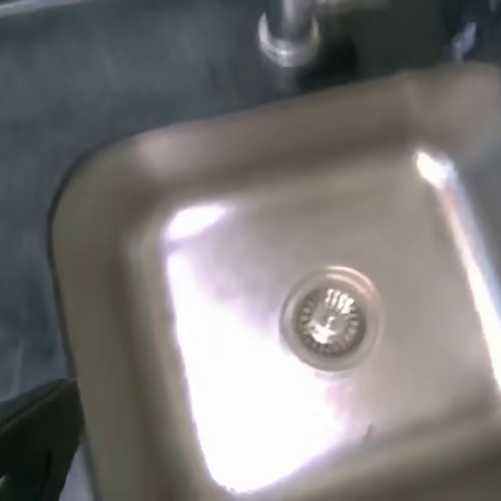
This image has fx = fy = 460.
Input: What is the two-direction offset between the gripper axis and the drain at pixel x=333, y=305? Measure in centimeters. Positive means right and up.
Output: (2.8, -21.1)
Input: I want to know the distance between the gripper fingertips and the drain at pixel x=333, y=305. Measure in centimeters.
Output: 40.8
